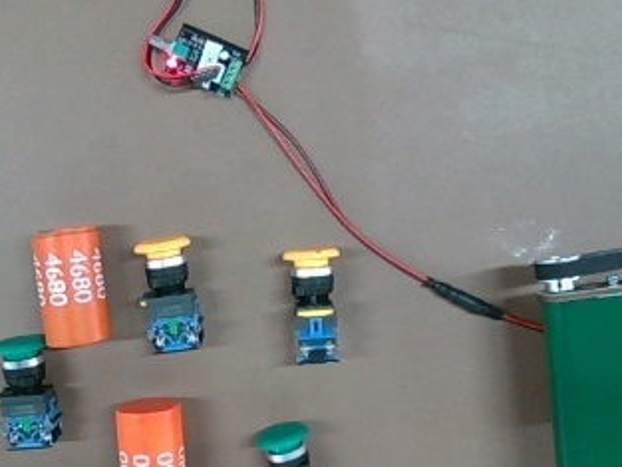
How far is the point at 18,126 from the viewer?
0.54 m

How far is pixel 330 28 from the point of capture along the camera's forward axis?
545 mm

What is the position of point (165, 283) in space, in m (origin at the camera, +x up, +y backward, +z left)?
(-0.034, -0.523, 0.100)

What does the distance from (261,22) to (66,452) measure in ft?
1.11

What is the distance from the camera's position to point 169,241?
1.708 ft

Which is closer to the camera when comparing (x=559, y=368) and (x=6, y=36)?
(x=559, y=368)

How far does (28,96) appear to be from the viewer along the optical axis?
54.0cm

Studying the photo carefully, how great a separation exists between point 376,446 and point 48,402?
240 millimetres

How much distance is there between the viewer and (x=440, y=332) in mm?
557

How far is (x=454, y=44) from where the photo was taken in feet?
1.80

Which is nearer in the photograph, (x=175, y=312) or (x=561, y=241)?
(x=175, y=312)

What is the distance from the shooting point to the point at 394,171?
55.1 cm

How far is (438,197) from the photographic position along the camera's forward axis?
55.3cm

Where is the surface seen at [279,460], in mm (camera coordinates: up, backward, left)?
(-159, -526, 22)

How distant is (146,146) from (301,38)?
130 millimetres

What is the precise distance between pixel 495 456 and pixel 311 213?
22.4cm

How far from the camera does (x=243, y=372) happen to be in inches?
21.84

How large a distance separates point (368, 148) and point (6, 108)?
0.839 ft

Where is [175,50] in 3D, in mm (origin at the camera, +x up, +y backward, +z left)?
(123, -533, 93)

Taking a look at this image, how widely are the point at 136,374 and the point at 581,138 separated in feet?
1.17

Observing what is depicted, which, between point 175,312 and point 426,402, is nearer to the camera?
point 175,312
